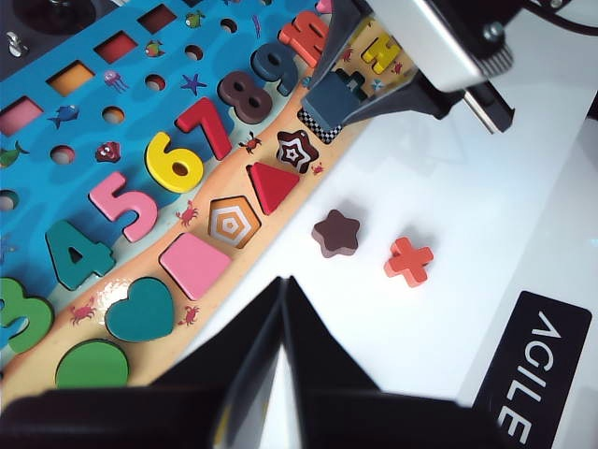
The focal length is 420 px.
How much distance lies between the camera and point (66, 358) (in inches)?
9.71

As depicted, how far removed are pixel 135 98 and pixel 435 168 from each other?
266 millimetres

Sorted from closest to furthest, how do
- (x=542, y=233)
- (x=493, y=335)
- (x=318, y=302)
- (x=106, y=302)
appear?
1. (x=106, y=302)
2. (x=318, y=302)
3. (x=493, y=335)
4. (x=542, y=233)

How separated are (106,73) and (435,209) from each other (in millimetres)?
288

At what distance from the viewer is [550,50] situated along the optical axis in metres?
0.523

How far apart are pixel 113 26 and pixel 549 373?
1.509 feet

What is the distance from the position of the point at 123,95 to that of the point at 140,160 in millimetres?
51

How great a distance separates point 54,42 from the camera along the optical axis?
30.9cm

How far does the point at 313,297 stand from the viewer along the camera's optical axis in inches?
12.59

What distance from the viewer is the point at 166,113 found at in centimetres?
31.6

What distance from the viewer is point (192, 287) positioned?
28.5 cm

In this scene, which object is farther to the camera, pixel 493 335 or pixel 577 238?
pixel 577 238

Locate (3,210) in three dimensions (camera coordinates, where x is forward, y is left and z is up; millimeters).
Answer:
(259, 185, 9)

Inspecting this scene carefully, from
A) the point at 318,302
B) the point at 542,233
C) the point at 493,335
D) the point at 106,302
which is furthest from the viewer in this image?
the point at 542,233

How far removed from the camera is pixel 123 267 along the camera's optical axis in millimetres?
276

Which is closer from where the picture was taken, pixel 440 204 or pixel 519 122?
pixel 440 204

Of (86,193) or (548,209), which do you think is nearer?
(86,193)

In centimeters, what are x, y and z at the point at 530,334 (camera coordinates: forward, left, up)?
(39.1, -20.5, -10.0)

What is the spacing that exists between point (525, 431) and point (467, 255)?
5.93 inches

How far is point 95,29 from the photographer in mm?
312

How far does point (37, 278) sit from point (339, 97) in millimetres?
215

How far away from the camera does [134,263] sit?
0.279 meters

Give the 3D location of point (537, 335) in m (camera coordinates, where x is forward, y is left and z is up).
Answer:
(0.392, -0.212, -0.101)
